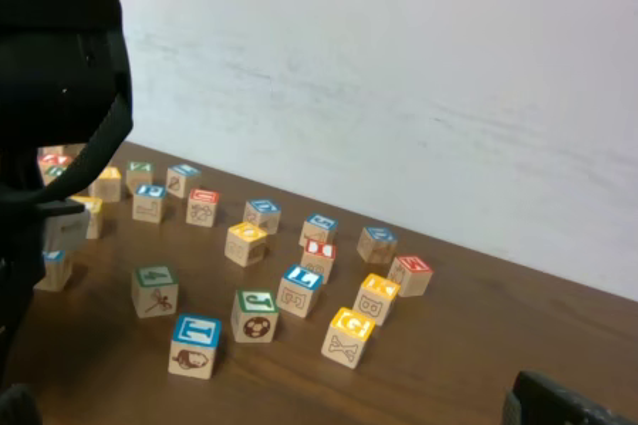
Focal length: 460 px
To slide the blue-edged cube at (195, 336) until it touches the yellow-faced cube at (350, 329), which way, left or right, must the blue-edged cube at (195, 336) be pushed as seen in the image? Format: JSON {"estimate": "right"}
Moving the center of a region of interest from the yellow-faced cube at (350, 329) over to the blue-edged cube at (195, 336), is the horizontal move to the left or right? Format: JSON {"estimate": "left"}
